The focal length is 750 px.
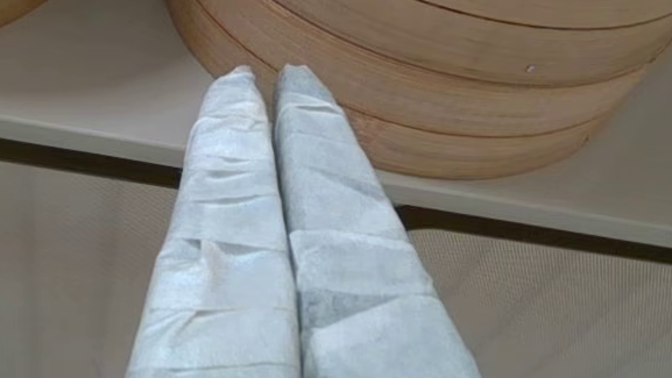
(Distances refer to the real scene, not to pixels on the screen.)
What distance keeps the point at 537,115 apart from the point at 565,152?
0.207ft

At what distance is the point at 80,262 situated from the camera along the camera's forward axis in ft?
1.47

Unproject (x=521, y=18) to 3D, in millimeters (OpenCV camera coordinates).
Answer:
(71, -68, 305)

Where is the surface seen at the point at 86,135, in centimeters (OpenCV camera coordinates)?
(-12.4, -2.6, 35.8)

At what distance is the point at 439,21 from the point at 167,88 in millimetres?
152

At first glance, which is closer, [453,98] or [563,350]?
[453,98]

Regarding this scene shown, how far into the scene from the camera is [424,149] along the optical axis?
0.37m

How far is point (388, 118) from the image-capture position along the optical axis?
34.9 cm

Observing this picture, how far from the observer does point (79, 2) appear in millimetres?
401

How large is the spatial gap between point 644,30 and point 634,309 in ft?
0.68

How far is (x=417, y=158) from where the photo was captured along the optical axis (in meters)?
0.37

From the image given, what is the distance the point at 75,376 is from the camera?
0.58m

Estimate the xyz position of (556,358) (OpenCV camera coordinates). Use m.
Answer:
(0.142, 0.111, 0.545)

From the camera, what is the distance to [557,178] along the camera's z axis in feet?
1.39

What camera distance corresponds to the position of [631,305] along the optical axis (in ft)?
1.60

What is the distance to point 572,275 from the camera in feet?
1.50

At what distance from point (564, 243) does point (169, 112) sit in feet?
0.73

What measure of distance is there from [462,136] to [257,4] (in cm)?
11.4

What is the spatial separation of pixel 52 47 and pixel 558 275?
0.31 metres
